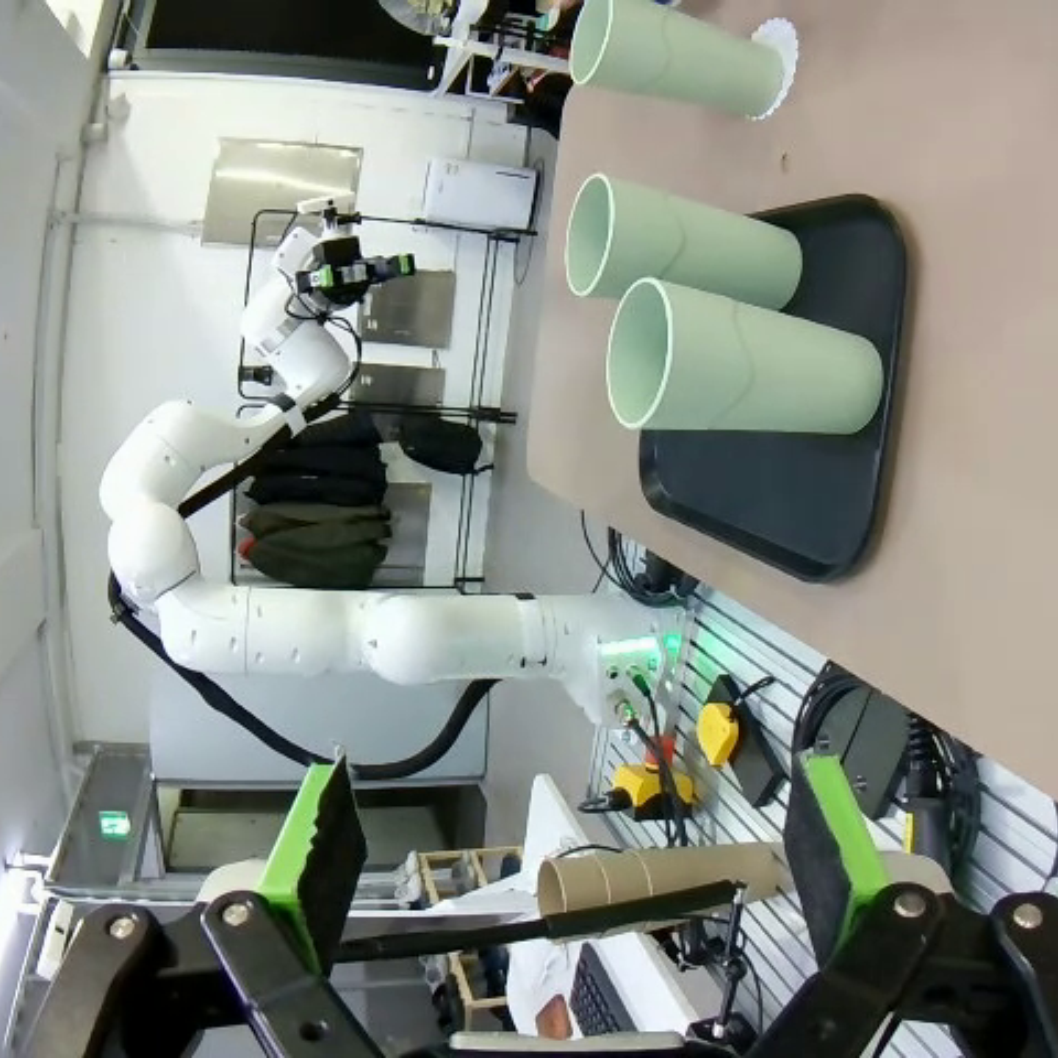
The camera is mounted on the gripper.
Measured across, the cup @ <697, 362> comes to 72 mm.
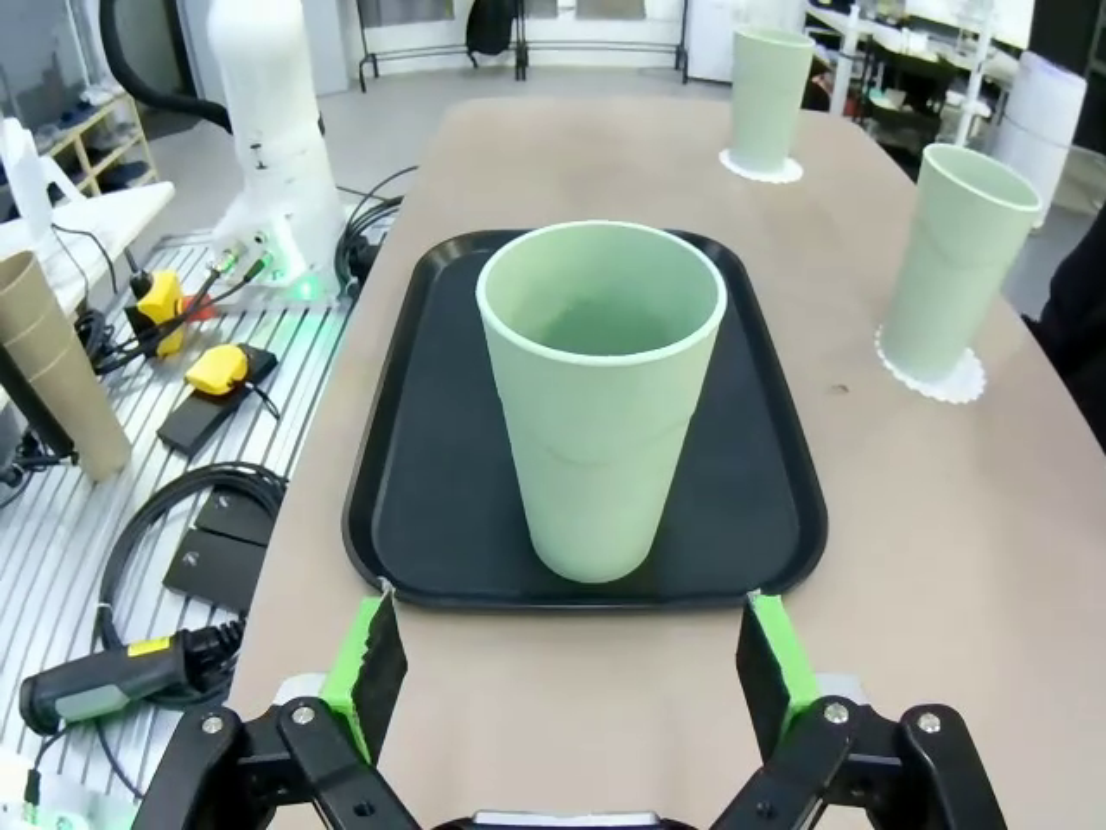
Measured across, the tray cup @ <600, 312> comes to 73 mm.
